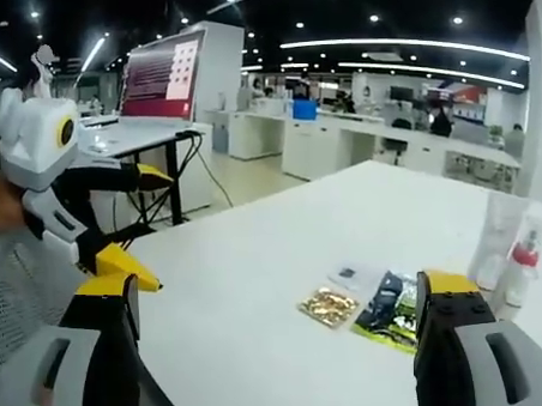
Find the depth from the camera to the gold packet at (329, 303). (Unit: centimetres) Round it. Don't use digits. Thirty-three centimetres.
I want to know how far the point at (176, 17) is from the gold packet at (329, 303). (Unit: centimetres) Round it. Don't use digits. Five hundred twenty centimetres.
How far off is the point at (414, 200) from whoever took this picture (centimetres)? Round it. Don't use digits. Sixty-eight centimetres.
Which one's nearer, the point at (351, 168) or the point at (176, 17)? The point at (351, 168).
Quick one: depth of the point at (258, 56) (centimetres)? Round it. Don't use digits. Five hundred two centimetres.
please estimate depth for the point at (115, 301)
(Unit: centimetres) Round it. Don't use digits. Eight centimetres.
